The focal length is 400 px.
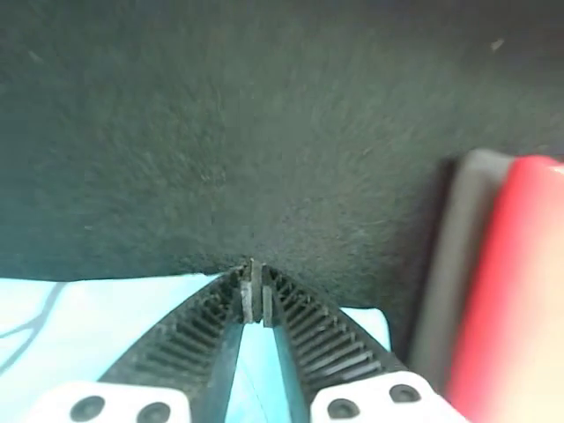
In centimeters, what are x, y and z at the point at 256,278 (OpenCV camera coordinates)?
(-1.1, 2.2, 12.9)

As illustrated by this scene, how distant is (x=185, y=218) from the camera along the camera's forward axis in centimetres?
14.9

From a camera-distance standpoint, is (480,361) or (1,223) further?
(1,223)

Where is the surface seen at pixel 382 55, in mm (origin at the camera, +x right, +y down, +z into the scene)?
(34, -59, 150)

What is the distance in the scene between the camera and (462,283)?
13.5 centimetres

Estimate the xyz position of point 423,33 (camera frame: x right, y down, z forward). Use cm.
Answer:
(4.9, -6.7, 15.0)

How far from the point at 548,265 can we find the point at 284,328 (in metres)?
0.074

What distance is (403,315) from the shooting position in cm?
15.8

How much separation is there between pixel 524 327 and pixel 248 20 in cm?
13.4

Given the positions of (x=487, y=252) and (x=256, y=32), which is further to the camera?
(x=256, y=32)

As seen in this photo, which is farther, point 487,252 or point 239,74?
point 239,74

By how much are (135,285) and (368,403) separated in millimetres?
95

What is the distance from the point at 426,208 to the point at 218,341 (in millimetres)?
98

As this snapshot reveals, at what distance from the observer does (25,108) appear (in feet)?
0.470

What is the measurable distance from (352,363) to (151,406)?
0.136 ft

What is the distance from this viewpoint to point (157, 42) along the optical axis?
0.475ft

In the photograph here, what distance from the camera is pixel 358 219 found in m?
0.154

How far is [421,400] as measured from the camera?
7.6cm

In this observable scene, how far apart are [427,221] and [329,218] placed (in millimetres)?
39

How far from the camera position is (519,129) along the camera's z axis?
0.156 meters

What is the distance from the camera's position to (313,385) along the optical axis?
3.19 inches
